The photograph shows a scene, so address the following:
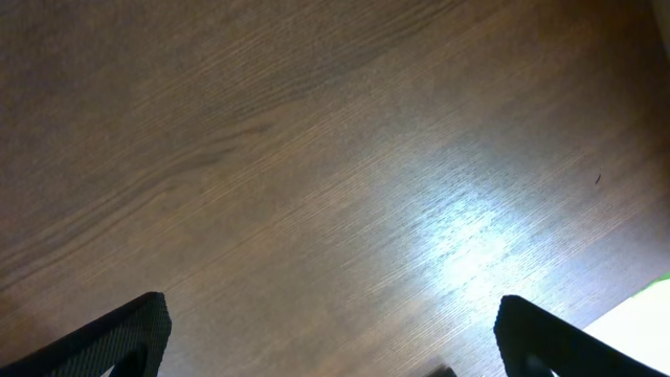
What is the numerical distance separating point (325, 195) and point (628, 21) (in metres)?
0.34

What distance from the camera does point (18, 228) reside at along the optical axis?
0.913 feet

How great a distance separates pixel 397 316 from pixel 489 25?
11.60 inches

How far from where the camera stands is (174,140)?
0.28 meters

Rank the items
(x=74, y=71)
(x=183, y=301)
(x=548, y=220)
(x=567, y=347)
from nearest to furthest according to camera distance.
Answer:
(x=567, y=347) < (x=74, y=71) < (x=183, y=301) < (x=548, y=220)

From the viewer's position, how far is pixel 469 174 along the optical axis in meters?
0.33

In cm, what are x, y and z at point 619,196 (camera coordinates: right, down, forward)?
(31.1, 1.0, 36.4)

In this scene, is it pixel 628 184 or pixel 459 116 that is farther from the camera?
pixel 628 184

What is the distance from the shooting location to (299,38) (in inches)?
11.31

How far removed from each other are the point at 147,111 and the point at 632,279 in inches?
21.10

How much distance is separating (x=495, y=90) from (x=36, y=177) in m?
0.41

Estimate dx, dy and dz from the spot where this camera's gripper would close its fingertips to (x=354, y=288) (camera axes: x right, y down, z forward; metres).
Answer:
(0.022, 0.065, 0.240)

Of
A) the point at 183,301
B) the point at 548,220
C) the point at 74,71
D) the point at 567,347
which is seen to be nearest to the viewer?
the point at 567,347

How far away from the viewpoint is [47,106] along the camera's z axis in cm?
26.7

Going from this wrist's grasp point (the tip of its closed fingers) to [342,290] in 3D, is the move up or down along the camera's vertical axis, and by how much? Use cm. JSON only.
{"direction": "down", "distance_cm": 6.6}

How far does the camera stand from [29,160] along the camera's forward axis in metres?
0.27

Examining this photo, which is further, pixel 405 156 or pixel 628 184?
pixel 628 184

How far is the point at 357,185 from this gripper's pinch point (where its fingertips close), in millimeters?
226

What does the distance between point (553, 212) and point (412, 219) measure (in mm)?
156

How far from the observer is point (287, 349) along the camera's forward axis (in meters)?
0.34

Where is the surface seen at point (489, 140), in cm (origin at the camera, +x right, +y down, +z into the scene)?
(15.4, -4.5, 33.0)

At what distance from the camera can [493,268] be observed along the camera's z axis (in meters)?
0.35

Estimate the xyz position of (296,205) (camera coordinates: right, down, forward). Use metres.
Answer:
(-0.032, 0.017, 0.311)

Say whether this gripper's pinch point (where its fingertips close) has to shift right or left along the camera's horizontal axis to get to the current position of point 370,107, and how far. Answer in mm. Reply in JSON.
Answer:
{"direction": "right", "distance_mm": 35}

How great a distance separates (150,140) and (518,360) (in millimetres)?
292

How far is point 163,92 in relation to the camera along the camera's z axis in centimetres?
27.8

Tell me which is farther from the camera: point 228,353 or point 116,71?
point 228,353
